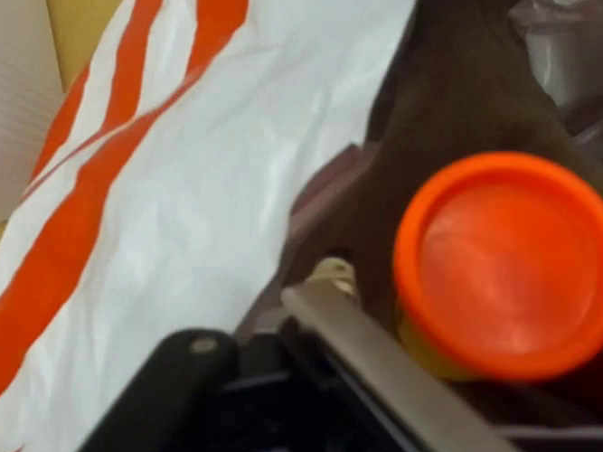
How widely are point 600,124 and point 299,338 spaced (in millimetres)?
199

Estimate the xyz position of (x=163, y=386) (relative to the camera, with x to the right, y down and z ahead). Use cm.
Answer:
(-2.0, 2.4, 10.2)

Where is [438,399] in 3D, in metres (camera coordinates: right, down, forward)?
(0.019, 0.024, 0.091)

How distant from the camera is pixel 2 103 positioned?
30.4 cm

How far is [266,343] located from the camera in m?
0.12

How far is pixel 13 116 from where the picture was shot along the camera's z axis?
0.31m

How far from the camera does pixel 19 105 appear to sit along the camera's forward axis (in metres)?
0.32

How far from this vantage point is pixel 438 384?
95mm

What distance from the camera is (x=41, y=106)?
1.101ft

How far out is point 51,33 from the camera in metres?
0.37

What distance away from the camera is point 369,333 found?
115mm

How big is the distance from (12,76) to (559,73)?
9.70 inches

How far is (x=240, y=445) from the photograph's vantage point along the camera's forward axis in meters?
0.11

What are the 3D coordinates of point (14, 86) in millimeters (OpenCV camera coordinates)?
(-132, -65, 315)
